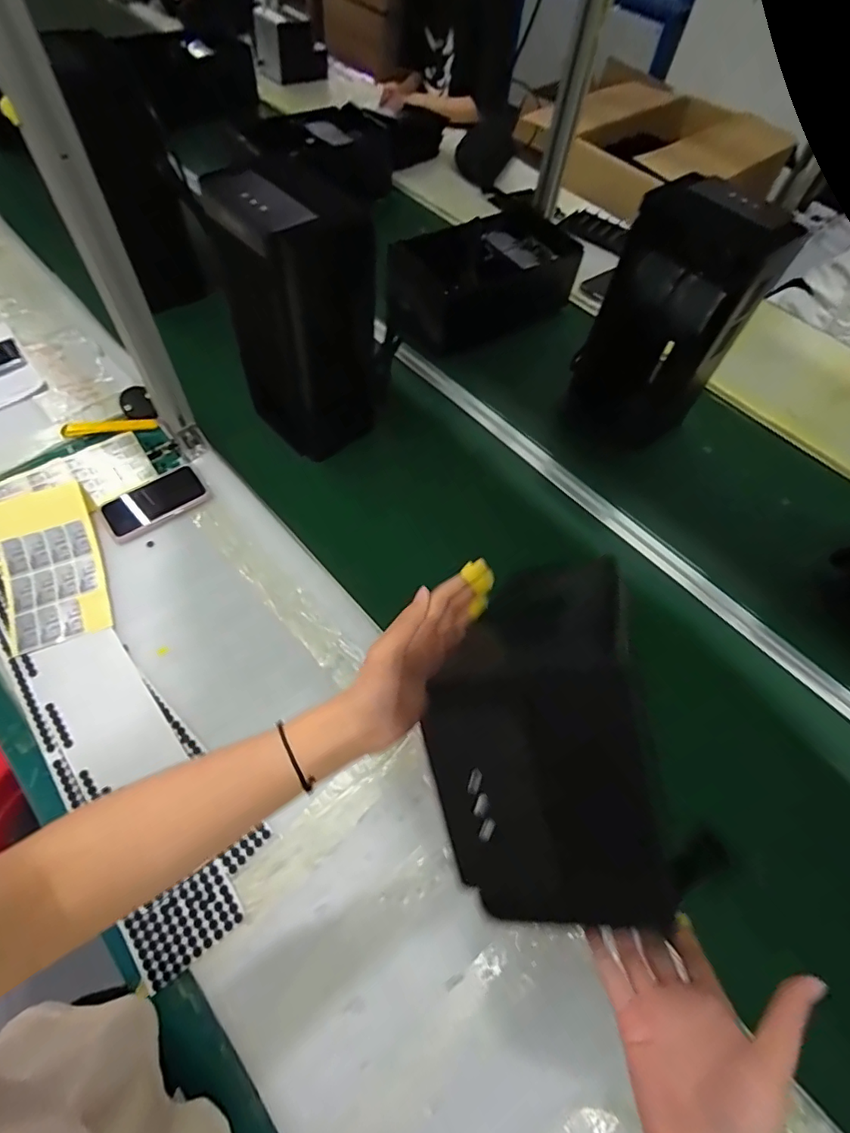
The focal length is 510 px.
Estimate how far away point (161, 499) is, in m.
0.77
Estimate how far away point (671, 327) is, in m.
0.77
